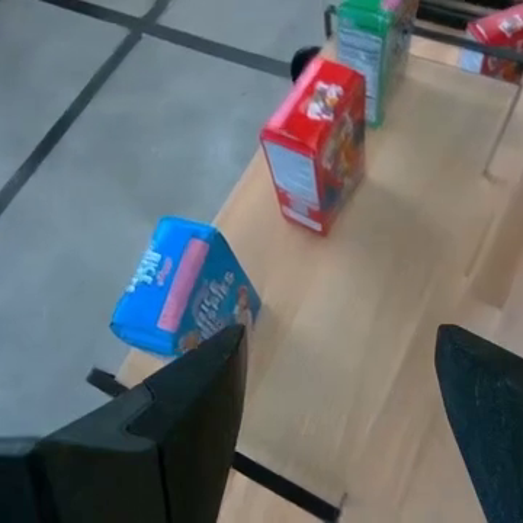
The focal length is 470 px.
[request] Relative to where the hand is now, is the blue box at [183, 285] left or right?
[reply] left
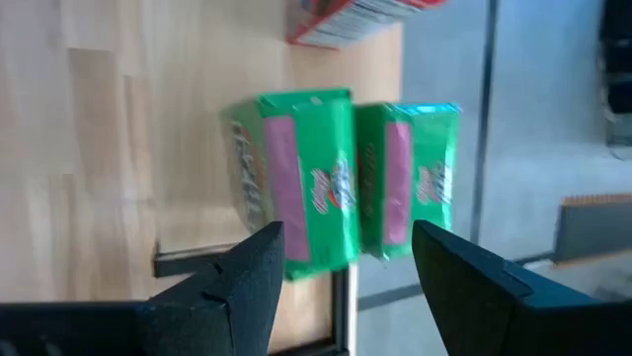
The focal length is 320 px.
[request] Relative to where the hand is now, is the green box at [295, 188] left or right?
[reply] left
